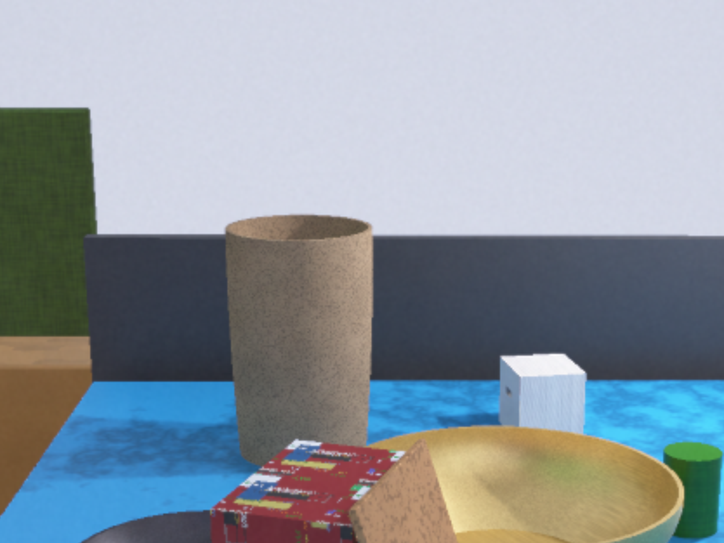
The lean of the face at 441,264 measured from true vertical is 0°.
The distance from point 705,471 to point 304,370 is 330 millimetres.
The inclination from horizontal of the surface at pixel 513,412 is 90°.
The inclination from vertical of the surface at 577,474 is 33°.
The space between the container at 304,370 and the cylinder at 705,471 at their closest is 268 millimetres.
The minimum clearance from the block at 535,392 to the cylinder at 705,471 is 188 millimetres.
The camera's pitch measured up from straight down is 78°.
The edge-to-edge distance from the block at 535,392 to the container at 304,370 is 127 millimetres.
